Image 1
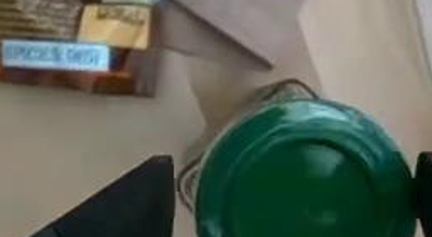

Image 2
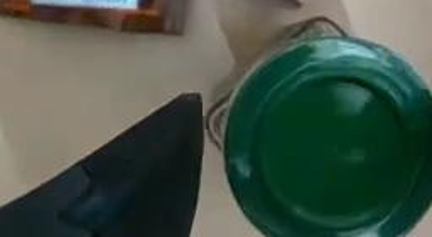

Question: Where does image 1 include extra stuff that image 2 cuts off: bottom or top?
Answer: top

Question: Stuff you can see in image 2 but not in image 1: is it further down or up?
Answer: down

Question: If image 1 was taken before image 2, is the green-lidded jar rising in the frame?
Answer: yes

